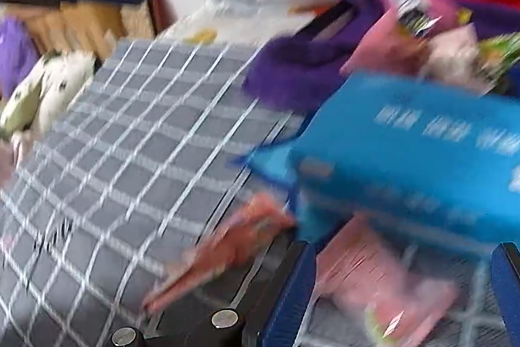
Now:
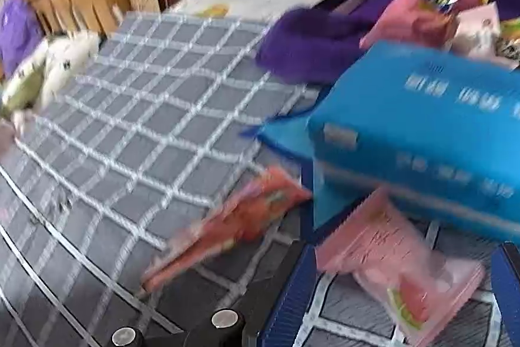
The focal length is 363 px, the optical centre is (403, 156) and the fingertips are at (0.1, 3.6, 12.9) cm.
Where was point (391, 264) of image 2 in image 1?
[367, 287]
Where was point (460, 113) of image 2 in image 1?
[428, 143]
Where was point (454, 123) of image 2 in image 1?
[422, 154]
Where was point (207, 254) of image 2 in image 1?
[201, 280]
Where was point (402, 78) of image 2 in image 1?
[375, 110]
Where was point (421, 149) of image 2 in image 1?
[394, 177]
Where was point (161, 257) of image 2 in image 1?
[159, 282]
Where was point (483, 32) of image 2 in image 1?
[458, 56]
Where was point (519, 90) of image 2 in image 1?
[488, 117]
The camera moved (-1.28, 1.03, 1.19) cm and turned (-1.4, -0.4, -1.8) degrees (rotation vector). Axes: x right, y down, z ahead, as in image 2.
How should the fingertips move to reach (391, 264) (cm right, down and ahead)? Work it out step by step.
Match in image 1: (367, 287)
Lens distortion: small
With the camera's turn undone = (367, 287) rotated by (1.4, 0.4, 1.8) degrees = (366, 276)
Disparity in x = 366 - 391 = -25 px
Pixels from centre = 366 - 403 = -37 px
Depth = (focal length * move right - pixels from centre * move ahead) / disparity = (363 * (-1.28) - (-37) * 1.19) / (-25) = (-464.64 - (-44.03)) / (-25) = -420.61 / (-25) = 16.8 cm
Right of the camera ~ -0.6 cm
Down from the camera ~ 5.2 cm
From the fingertips = (right, down, depth) - fingertips = (-0.6, 5.2, 16.8) - (0.1, 3.6, 12.9) = (-0.7, 1.6, 3.9) cm
Between the fingers? no
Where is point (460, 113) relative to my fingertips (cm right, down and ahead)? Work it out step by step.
Match in image 1: (428, 143)
Lens distortion: small
With the camera's turn undone = (428, 143) rotated by (1.4, 0.4, 1.8) degrees = (431, 135)
Disparity in x = 431 - 460 = -29 px
Pixels from centre = 431 - 403 = 28 px
Depth = (focal length * move right - pixels from centre * move ahead) / disparity = (363 * (-1.28) - 28 * 1.19) / (-29) = (-464.64 - 33.32) / (-29) = -497.96 / (-29) = 17.2 cm
Right of the camera = (x - centre x) * depth / focal length = (460 - 403) * 17.2 / 363 = 2.7 cm
Down from the camera = (y - centre y) * depth / focal length = (113 - 156) * 17.2 / 363 = -2.0 cm
From the fingertips = (right, down, depth) - fingertips = (2.7, -2.0, 17.2) - (0.1, 3.6, 12.9) = (2.6, -5.6, 4.3) cm
Between the fingers? no
